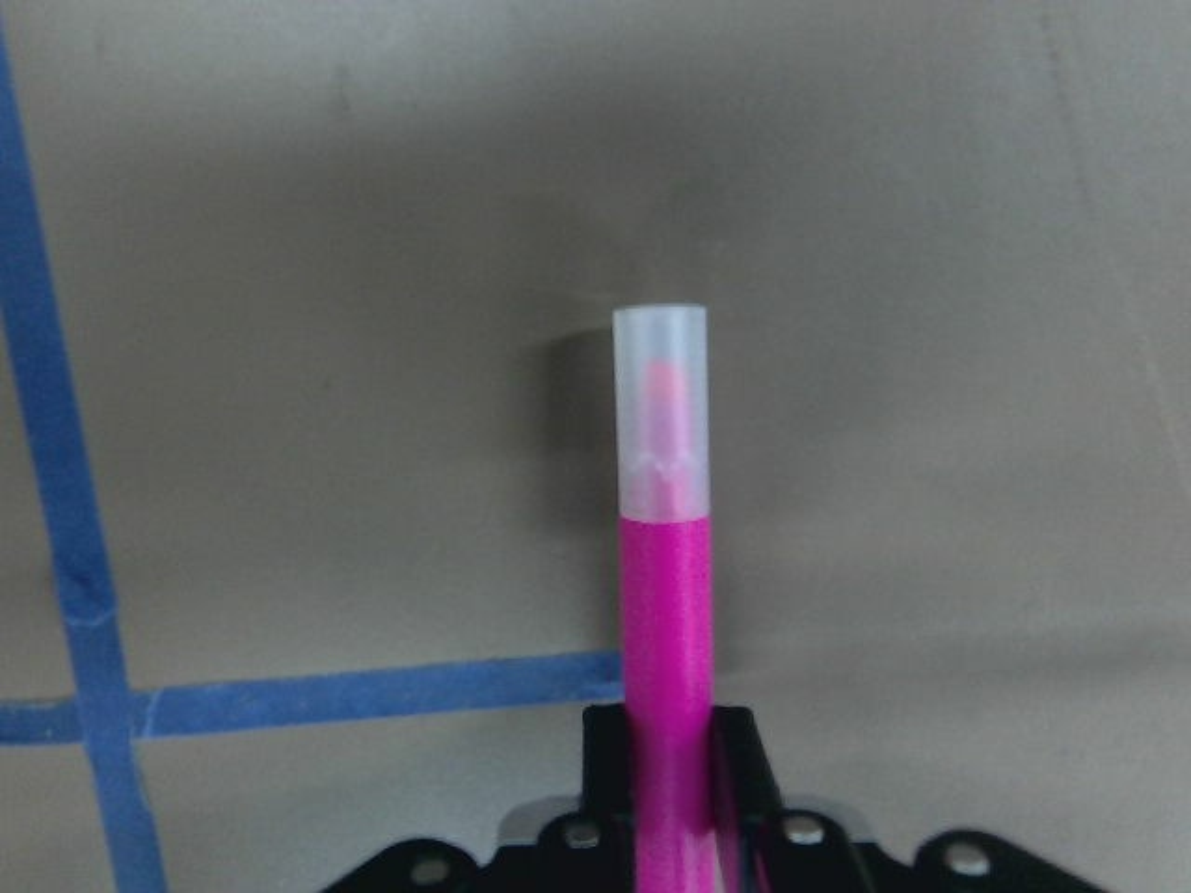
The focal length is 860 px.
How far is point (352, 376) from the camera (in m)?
0.158
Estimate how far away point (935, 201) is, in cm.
15.8
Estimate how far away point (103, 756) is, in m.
0.169
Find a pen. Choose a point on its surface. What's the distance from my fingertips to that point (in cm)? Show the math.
Where the fingertips would meet: at (667, 759), depth ≈ 16.0 cm
Pen: at (659, 339), depth ≈ 14.0 cm
Forward = object depth − fingertip depth = 14.0 − 16.0 = -2.0 cm
Right of the fingertips ≈ -0.3 cm
Down from the fingertips ≈ -7.5 cm
Straight-line distance = √(forward² + right² + down²) = √((-2.0)² + (-0.3)² + (-7.5)²) = 7.8 cm
